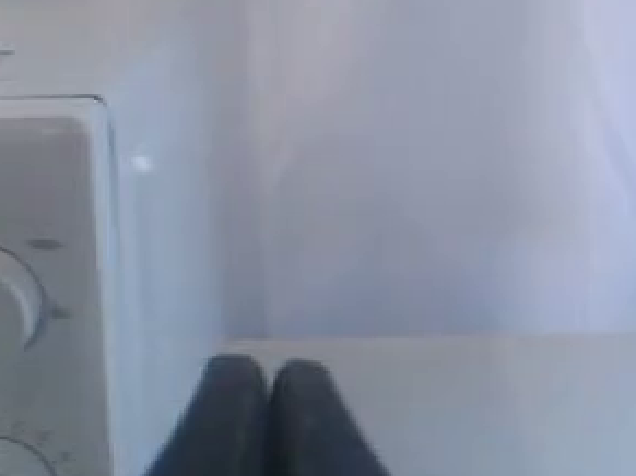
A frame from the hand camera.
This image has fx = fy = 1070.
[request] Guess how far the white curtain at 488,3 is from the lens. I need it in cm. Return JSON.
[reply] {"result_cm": 76.9}
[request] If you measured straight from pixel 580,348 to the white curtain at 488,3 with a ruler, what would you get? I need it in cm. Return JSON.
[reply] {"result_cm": 26.1}
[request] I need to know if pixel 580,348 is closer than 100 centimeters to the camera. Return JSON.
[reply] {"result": true}
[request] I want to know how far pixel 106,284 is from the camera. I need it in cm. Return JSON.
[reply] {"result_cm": 38.4}
